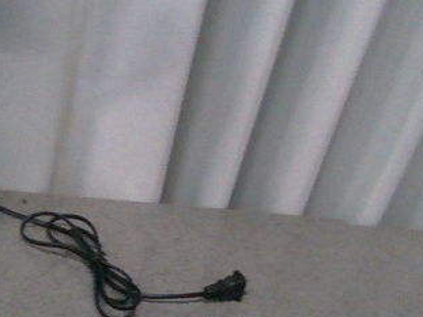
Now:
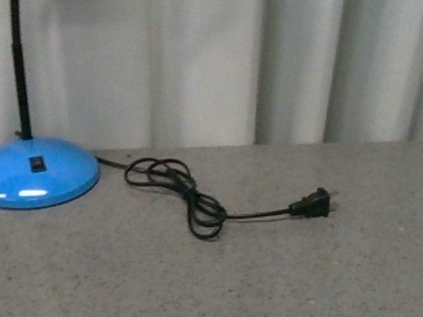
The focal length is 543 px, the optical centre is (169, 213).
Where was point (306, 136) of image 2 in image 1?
[213, 200]
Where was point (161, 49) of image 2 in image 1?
[75, 88]
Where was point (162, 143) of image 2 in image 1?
[62, 189]
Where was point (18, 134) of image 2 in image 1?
out of view
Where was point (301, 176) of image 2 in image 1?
[211, 248]
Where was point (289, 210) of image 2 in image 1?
[204, 293]
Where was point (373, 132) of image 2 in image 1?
[276, 203]
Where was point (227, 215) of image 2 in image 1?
[141, 295]
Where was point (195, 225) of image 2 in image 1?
[103, 303]
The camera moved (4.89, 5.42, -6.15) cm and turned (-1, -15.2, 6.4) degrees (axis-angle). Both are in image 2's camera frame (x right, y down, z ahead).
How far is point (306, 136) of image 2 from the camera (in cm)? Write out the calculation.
In image 1: (213, 200)
Lens distortion: small
Corrected for the turn = (213, 200) rotated by (1, 15.2, -6.4) degrees = (362, 176)
Disparity in x = 362 − 306 = 56 px
Pixels from centre = 362 − 169 = 193 px
Depth = (focal length × move right − pixels from centre × move ahead) ÷ disparity = (543 × 4.89 − 193 × (-6.15)) ÷ 56 = (2655.27 − (-1186.95)) ÷ 56 = 3842.22 ÷ 56 = 68.6 cm
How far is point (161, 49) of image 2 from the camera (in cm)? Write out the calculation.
In image 1: (75, 88)
Lens distortion: small
Corrected for the turn = (75, 88) rotated by (1, 15.2, -6.4) degrees = (206, 83)
Disparity in x = 206 − 161 = 45 px
Pixels from centre = 206 − 169 = 37 px
Depth = (focal length × move right − pixels from centre × move ahead) ÷ disparity = (543 × 4.89 − 37 × (-6.15)) ÷ 45 = (2655.27 − (-227.55)) ÷ 45 = 2882.82 ÷ 45 = 64.1 cm
